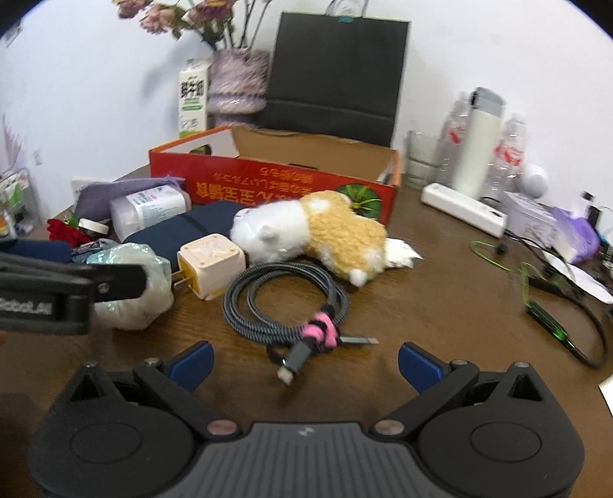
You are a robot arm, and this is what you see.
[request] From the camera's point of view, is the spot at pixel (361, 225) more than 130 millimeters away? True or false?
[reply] true
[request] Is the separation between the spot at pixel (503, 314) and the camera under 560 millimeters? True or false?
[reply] true
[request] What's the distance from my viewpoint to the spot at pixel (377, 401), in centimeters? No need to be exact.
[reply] 16 centimeters
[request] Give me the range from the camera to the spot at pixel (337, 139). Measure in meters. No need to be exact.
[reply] 0.46 meters
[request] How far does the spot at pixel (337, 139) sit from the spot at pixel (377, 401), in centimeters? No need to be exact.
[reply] 44 centimeters
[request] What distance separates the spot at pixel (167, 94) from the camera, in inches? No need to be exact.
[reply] 24 inches
